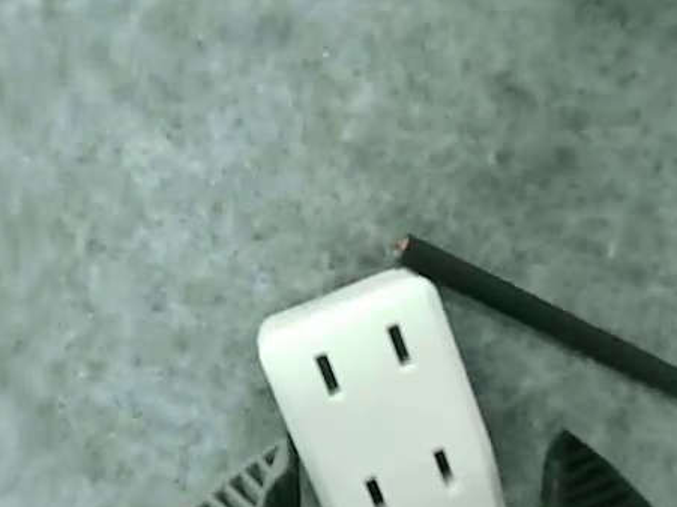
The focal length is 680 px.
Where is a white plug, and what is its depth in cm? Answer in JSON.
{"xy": [362, 363], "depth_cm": 10.4}
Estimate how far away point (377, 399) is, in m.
0.106
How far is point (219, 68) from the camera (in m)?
0.112
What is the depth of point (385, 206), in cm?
12.0
